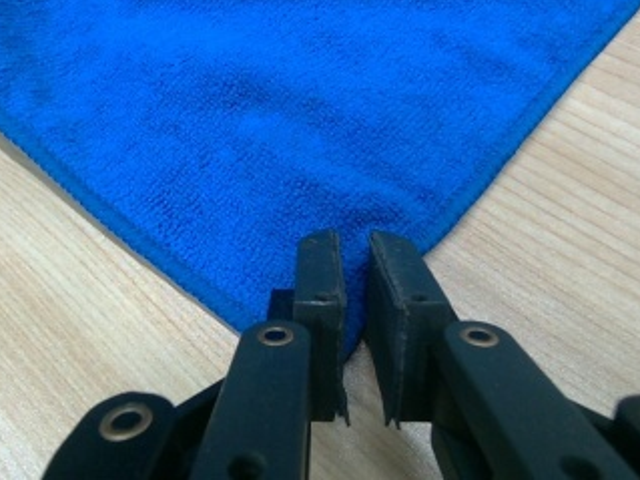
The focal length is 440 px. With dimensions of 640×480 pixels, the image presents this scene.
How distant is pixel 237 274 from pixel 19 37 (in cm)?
13.0

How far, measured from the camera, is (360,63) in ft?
0.45

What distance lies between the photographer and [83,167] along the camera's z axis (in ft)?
0.43

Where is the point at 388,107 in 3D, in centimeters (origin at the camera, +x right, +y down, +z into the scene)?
(2.1, -4.1, 13.4)

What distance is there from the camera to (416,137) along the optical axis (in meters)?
0.12

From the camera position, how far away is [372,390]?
0.348 feet

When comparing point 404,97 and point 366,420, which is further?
point 404,97

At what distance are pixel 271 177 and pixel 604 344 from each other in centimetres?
9.3

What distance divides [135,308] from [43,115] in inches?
2.78

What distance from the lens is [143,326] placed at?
0.372ft

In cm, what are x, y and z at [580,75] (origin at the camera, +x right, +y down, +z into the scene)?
(8.6, -5.4, 14.4)

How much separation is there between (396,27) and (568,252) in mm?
91

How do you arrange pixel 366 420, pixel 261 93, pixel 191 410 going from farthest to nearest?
pixel 261 93, pixel 366 420, pixel 191 410

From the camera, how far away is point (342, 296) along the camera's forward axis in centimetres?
7.4

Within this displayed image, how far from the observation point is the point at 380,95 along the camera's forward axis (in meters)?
0.14

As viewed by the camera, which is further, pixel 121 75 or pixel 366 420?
pixel 121 75

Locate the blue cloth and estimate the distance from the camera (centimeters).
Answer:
[273, 109], 12.6 centimeters

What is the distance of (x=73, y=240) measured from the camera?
124 mm
